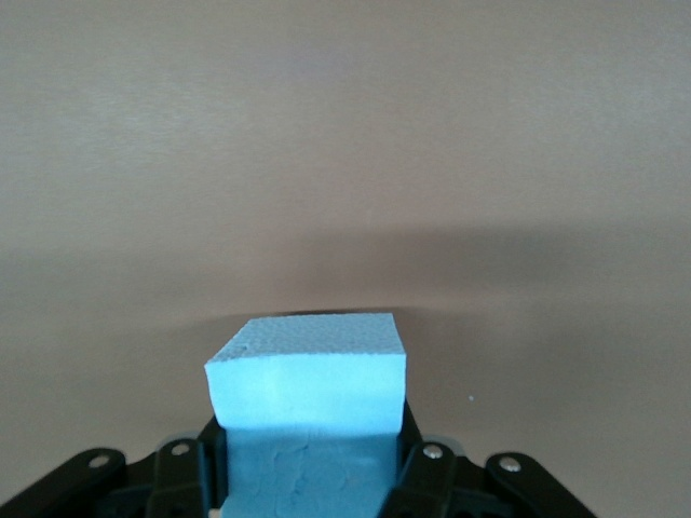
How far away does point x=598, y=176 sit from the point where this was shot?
19.3 centimetres.

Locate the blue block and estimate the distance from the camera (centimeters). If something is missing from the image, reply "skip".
x=308, y=394, 12.3 centimetres

